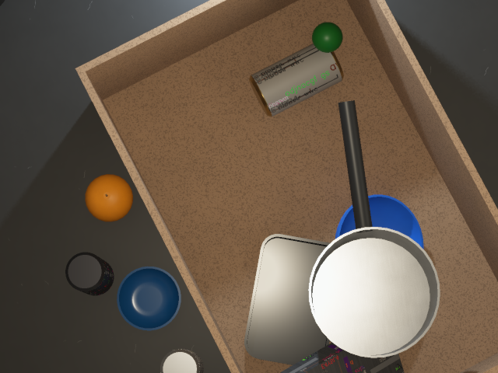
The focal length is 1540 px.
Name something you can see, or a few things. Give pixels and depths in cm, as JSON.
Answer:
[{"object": "pot", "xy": [371, 274], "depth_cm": 208.5}, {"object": "tray", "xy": [284, 301], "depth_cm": 217.8}]

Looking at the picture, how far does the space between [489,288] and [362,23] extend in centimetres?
42.0

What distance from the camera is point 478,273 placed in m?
2.183

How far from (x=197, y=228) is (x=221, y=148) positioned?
0.120 meters

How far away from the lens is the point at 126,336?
2.181 meters

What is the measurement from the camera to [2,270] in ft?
7.197

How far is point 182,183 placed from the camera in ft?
7.225

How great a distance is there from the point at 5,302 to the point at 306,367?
45.1 cm

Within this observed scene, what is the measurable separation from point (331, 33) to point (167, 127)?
0.912 ft

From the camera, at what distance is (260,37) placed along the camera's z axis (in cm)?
222.6

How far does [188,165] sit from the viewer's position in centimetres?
220.5

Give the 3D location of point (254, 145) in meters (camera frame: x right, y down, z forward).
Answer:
(0.008, -0.059, 2.208)

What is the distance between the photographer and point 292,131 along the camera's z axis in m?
2.209

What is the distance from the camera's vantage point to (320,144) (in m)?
2.207

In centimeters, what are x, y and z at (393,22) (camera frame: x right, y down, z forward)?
(18.8, -21.4, 200.5)
